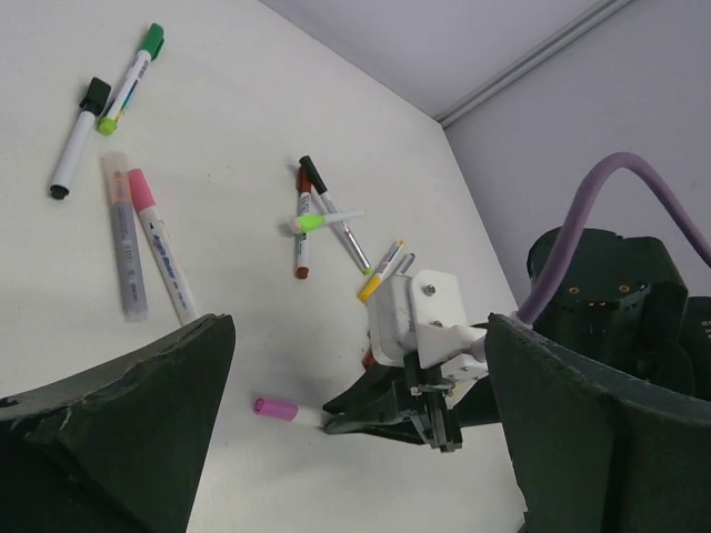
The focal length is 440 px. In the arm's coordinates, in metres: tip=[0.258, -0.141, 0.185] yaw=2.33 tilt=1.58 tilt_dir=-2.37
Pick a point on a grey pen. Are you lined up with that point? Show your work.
Grey pen: at (114, 161)
Spot straight below the gripper: (133, 436)
Offset right in the picture ~ -0.078 m
Offset up in the picture ~ 0.161 m
Picture right, in the arm's axes = (cos(yaw), sin(yaw)) = (cos(2.33), sin(2.33)) = (-0.688, 0.725)
Picture up, in the arm's axes = (-sin(yaw), cos(yaw)) = (-0.725, -0.688)
Move = offset right * picture right + offset up * picture up = -0.078 * (-0.688, 0.725) + 0.161 * (-0.725, -0.688) = (-0.063, -0.167) m
Goal = tip + move = (0.258, -0.141) + (-0.063, -0.167) = (0.195, -0.308) m
Distance to move = sqrt((-0.063)**2 + (-0.167)**2) = 0.178 m
Lined up (within 0.02 m)? 0.178 >= 0.02, so no
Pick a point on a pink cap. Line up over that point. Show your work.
Pink cap: at (141, 194)
Spot straight below the gripper: (133, 436)
Offset right in the picture ~ -0.054 m
Offset up in the picture ~ 0.146 m
Picture right, in the arm's axes = (cos(yaw), sin(yaw)) = (cos(2.33), sin(2.33)) = (-0.688, 0.725)
Picture up, in the arm's axes = (-sin(yaw), cos(yaw)) = (-0.725, -0.688)
Move = offset right * picture right + offset up * picture up = -0.054 * (-0.688, 0.725) + 0.146 * (-0.725, -0.688) = (-0.069, -0.140) m
Goal = tip + move = (0.258, -0.141) + (-0.069, -0.140) = (0.189, -0.281) m
Distance to move = sqrt((-0.069)**2 + (-0.140)**2) = 0.156 m
Lined up before the move (within 0.02 m)? 0.156 >= 0.02, so no
